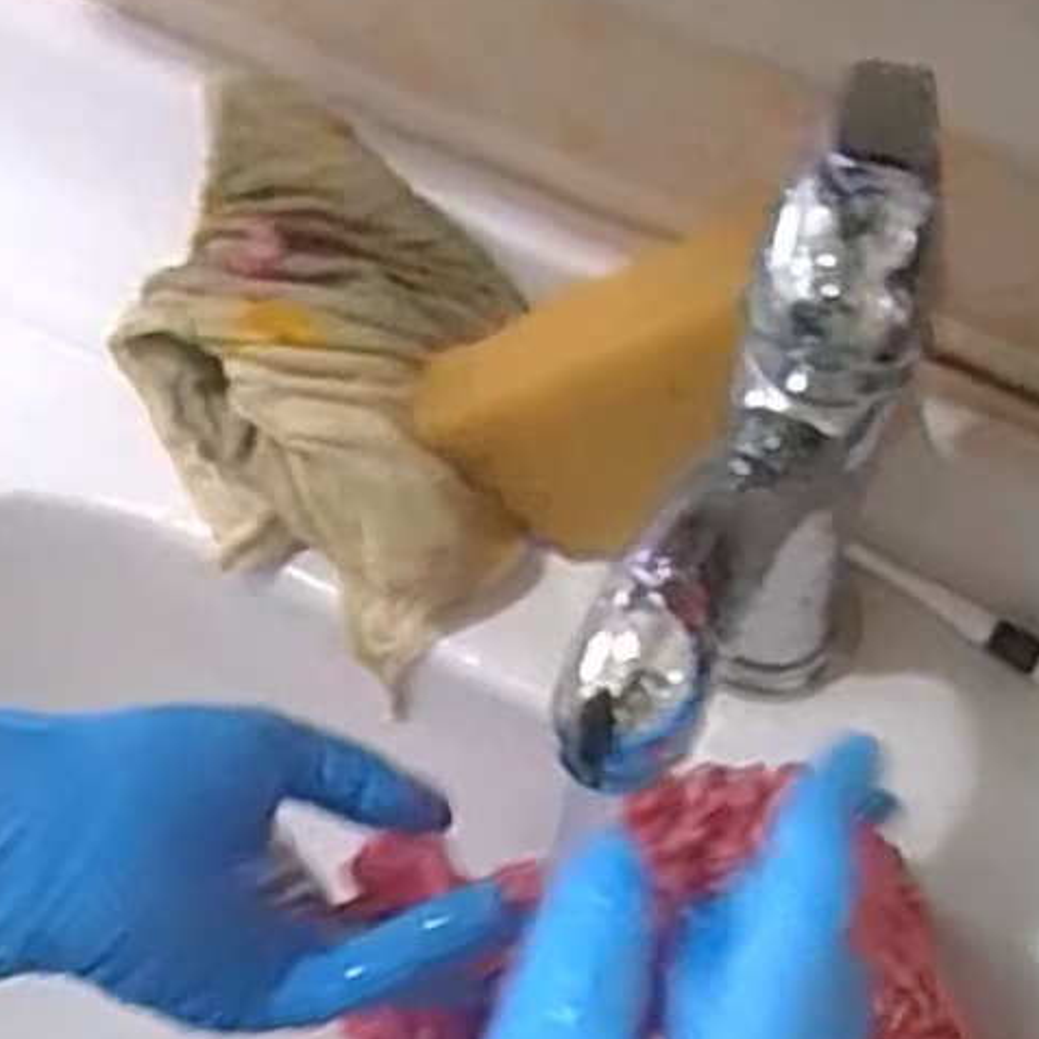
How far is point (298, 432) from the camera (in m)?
0.485
